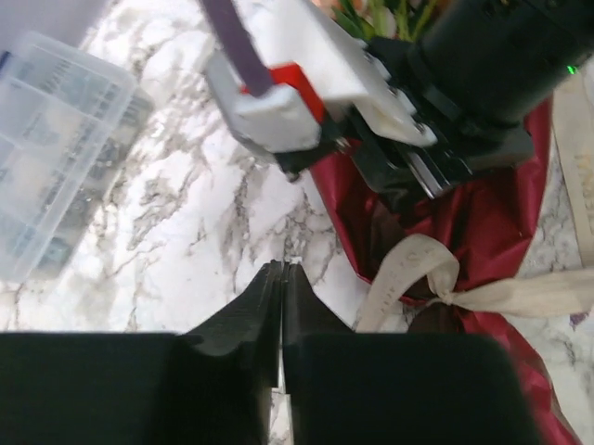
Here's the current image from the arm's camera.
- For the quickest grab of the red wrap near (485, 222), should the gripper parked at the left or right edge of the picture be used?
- Right
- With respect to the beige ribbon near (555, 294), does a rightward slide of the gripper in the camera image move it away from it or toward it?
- Toward it
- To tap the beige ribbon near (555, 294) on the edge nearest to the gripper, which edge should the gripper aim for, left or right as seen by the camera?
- Left
